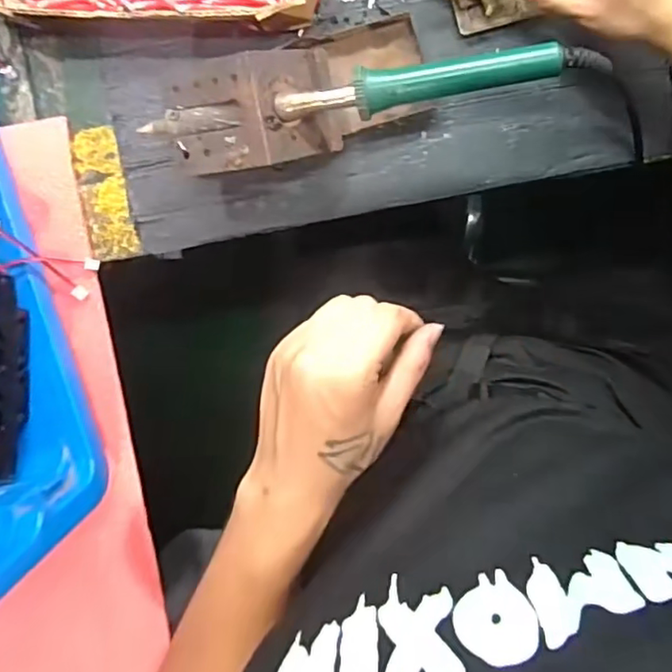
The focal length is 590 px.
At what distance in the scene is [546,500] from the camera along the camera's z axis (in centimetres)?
34.2

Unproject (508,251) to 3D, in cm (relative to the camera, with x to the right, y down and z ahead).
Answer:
(30.0, -14.9, 97.1)

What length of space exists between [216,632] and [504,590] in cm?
17.9

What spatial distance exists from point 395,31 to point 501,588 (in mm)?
339

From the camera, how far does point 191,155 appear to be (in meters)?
0.360

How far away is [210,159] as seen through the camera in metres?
0.358

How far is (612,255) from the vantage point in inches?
29.77

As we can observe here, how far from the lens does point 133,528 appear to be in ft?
1.588

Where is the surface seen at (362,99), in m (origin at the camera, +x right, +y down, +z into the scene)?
(0.016, -0.142, 0.327)

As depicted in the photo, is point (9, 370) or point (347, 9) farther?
point (9, 370)

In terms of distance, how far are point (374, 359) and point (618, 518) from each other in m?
0.150

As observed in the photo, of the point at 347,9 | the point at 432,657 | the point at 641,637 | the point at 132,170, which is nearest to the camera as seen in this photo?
the point at 641,637

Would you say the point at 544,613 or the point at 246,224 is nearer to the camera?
the point at 544,613

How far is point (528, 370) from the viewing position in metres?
0.483

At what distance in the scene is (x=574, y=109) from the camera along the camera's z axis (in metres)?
0.390

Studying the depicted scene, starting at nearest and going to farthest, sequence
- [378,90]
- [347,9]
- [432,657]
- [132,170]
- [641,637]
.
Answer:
[641,637] < [432,657] < [378,90] < [347,9] < [132,170]

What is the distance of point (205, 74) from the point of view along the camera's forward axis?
34.0 centimetres

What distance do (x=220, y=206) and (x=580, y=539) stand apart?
0.305 m

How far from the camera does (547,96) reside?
1.277 ft

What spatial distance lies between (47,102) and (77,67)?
0.109ft

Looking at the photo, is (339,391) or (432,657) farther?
(339,391)

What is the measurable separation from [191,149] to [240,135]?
33 millimetres

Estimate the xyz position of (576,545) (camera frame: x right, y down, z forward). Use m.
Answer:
(0.119, 0.098, 0.303)
